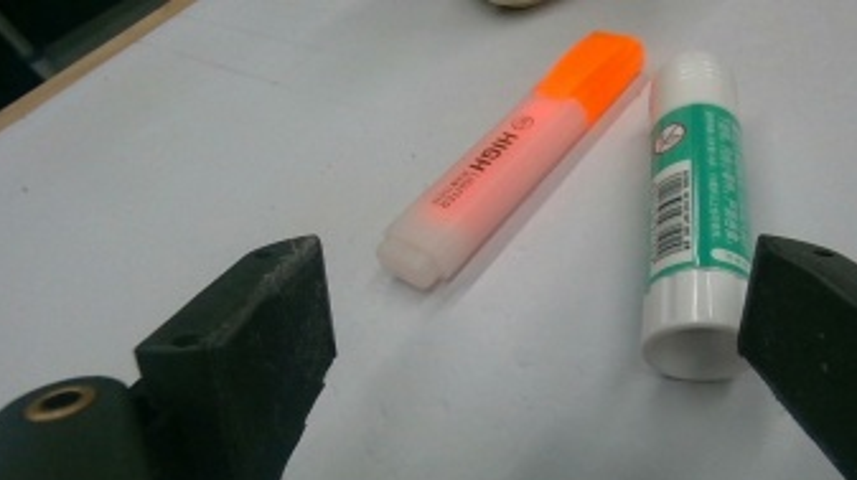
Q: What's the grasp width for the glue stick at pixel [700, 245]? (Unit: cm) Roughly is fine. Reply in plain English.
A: The glue stick at pixel [700, 245] is approximately 2 cm in width.
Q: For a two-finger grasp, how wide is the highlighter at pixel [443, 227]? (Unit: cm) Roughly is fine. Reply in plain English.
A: The physical width of the highlighter at pixel [443, 227] comes out to 2 cm.
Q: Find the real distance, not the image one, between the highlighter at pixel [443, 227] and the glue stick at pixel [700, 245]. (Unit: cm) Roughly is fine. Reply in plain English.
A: The distance separating the highlighter at pixel [443, 227] and the glue stick at pixel [700, 245] is roughly 7 cm.
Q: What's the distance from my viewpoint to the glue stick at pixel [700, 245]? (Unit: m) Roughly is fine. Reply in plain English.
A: Looking through the camera, the glue stick at pixel [700, 245] is about 0.12 m away.
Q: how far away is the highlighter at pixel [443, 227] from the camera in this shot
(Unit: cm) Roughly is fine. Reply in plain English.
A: Seen from the camera, the highlighter at pixel [443, 227] lies at a depth of 16 cm.
